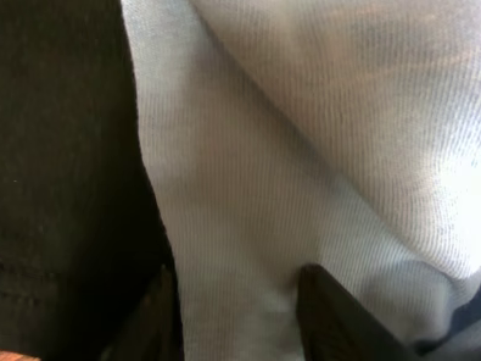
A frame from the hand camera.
- The fabric near [381, 61] sideways from the fingers: how far? (in inches)
- It's 1.0 inches right.
- What vertical correction in the tool frame aligns the tool tip with the fabric near [381, 61]? (in inches)
- A correction of 2.2 inches up.
